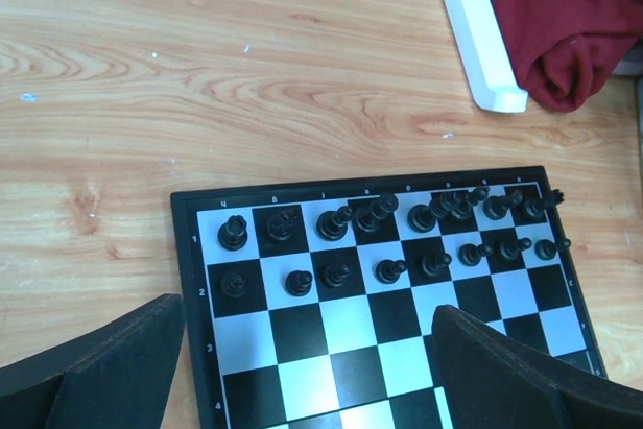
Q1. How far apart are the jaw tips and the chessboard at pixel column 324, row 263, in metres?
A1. 0.131m

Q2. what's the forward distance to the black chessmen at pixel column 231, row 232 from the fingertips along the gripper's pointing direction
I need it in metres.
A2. 0.087m

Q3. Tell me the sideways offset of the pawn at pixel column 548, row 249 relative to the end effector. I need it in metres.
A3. Right 0.170m

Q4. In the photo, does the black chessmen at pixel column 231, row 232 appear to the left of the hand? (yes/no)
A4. Yes

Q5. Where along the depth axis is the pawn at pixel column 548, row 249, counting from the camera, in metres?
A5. 0.320m

